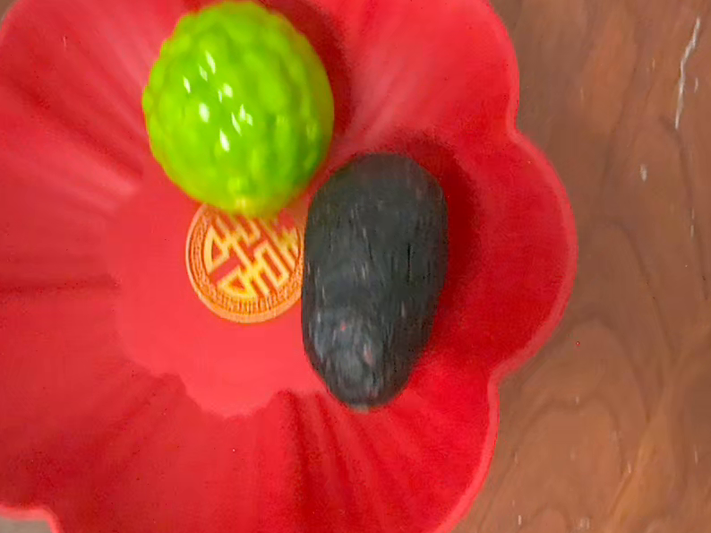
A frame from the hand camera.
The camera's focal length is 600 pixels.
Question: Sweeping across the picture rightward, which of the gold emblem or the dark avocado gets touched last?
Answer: The dark avocado

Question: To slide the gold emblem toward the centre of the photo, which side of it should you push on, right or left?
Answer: Left

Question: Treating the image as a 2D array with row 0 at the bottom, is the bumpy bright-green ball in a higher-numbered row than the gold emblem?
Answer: Yes

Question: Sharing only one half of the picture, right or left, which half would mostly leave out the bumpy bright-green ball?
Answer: Right

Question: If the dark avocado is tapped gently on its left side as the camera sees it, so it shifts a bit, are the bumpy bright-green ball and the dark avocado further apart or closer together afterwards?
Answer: Further apart

